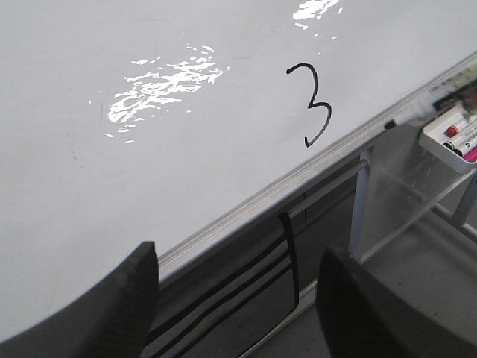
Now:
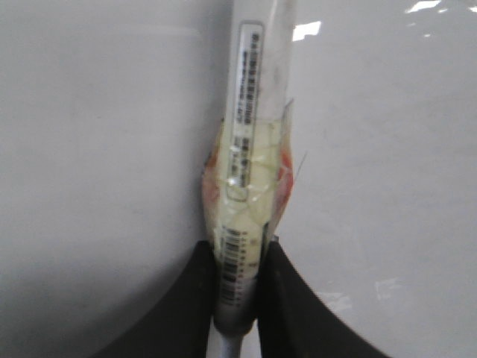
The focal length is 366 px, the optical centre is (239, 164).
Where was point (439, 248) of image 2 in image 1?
[191, 134]
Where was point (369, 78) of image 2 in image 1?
[113, 62]
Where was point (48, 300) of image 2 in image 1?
out of view
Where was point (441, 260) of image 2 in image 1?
[195, 140]
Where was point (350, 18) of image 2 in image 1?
[92, 39]
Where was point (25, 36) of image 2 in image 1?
out of view
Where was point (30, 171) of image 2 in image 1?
out of view
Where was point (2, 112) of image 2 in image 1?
out of view
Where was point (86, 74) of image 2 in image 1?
out of view
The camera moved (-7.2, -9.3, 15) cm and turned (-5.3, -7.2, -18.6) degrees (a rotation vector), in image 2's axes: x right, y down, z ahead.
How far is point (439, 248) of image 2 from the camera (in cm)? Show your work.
In image 1: (191, 134)
Lens distortion: small
With the camera's turn undone = (191, 134) rotated by (5.3, 7.2, 18.6) degrees = (254, 94)
Disparity in x = 254 - 439 = -185 px
Pixels from centre = 254 - 239 = 15 px
Depth = (focal length · move right - pixels from centre · move ahead) / disparity = (366 · (-7.2) - 15 · 15) / (-185) = (-2635.2 - 225) / (-185) = -2860.2 / (-185) = 15.5 cm
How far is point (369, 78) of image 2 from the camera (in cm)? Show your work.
In image 1: (113, 62)
Lens distortion: small
With the camera's turn undone = (113, 62) rotated by (5.3, 7.2, 18.6) degrees = (203, 0)
Disparity in x = 203 - 369 = -166 px
Pixels from centre = 203 - 239 = -36 px
Depth = (focal length · move right - pixels from centre · move ahead) / disparity = (366 · (-7.2) - (-36) · 15) / (-166) = (-2635.2 - (-540)) / (-166) = -2095.2 / (-166) = 12.6 cm
